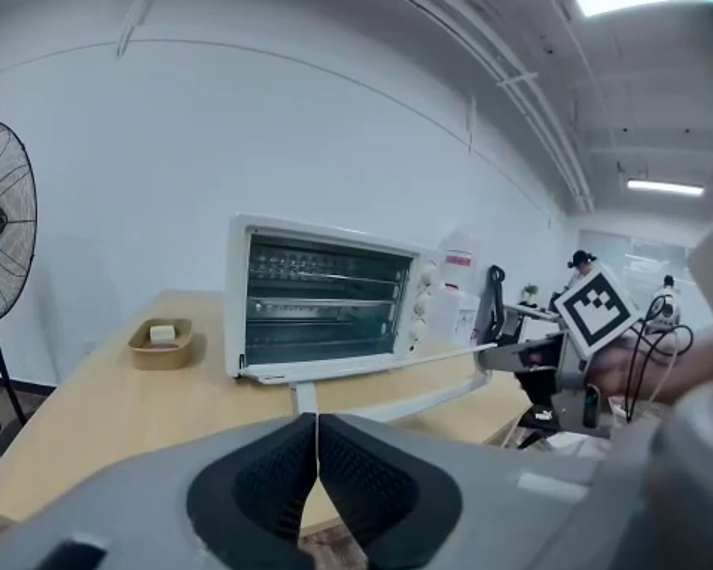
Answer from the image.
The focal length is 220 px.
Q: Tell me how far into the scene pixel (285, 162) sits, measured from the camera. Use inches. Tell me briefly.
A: Maybe 43.1 in.
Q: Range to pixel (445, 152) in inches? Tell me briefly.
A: Somewhere near 67.6 in.
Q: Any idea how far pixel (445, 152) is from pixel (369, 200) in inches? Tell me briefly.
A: Looks like 36.2 in.
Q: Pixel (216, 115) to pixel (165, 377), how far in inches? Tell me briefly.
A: Looks like 49.6 in.
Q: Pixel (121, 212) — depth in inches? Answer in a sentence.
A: Pixel (121, 212) sits about 27.7 in away.
